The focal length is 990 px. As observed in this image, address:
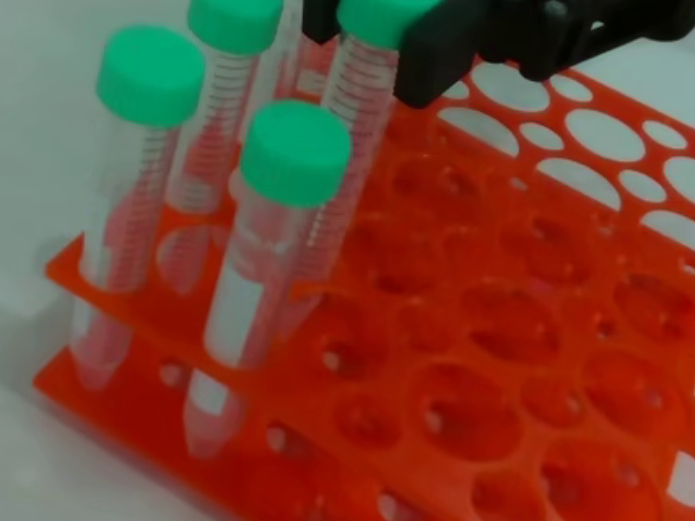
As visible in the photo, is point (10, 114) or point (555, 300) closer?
point (555, 300)

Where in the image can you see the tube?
(349, 131)

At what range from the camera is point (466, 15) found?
0.647 feet

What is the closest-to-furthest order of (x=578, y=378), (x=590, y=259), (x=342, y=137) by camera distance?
1. (x=342, y=137)
2. (x=578, y=378)
3. (x=590, y=259)

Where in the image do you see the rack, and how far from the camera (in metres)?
[554,354], 0.266 metres

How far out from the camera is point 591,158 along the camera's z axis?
0.334 m

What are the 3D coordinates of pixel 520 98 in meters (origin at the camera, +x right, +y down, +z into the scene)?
(0.068, -0.064, 0.398)

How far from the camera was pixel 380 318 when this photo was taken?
246mm

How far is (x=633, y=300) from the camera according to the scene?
11.95 inches

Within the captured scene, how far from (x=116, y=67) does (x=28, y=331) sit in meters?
0.118

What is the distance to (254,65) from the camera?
0.758 ft

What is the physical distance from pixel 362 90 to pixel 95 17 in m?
0.217

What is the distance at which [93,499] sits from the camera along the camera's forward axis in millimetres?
249

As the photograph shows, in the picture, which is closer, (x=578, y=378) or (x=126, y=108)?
(x=126, y=108)

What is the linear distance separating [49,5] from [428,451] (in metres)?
0.262

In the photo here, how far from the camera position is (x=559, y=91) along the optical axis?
0.365 meters

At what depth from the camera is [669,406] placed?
26.5cm

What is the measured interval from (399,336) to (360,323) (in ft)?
0.036

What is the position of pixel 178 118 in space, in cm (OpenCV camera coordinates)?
(-3.4, -2.8, 19.6)
